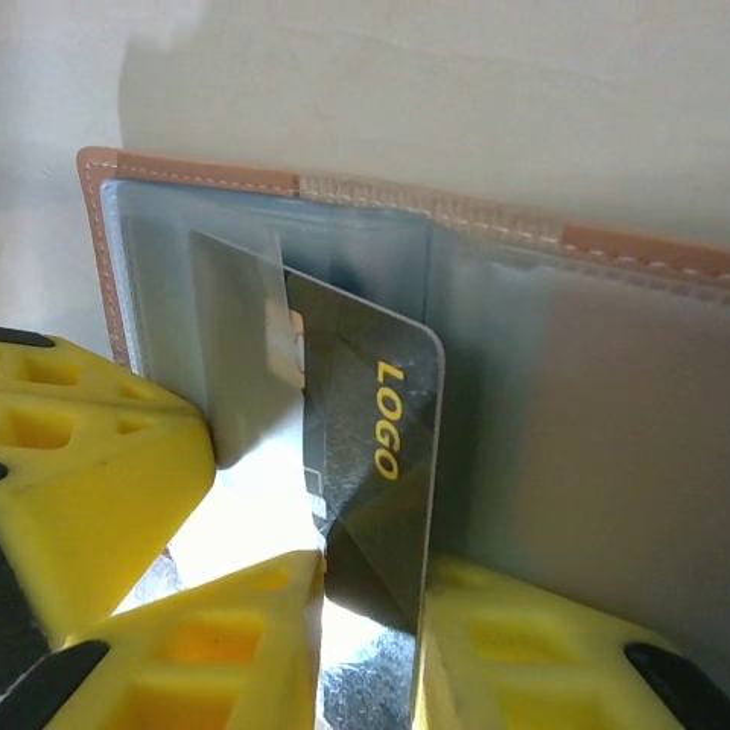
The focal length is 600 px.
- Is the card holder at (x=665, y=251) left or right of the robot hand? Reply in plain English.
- With the gripper as reference, the card holder at (x=665, y=251) sits to the right.
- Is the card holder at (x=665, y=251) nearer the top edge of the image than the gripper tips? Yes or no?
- Yes.
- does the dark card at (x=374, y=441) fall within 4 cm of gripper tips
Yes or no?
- Yes
